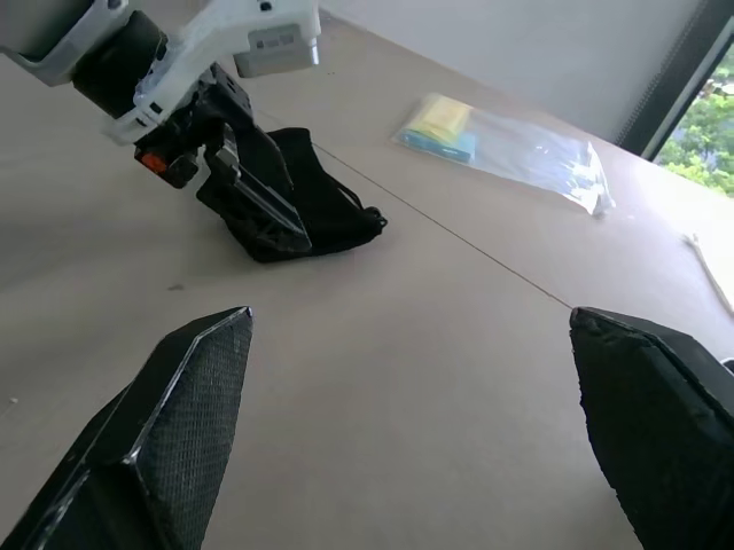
point (148, 132) distance from viewpoint ... 23.6 centimeters
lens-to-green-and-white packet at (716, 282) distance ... not found
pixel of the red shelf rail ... red shelf rail not visible
nearest pick (point (212, 367), point (543, 221)) ... point (212, 367)
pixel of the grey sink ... no grey sink in view
pouch pixel ... (327, 206)
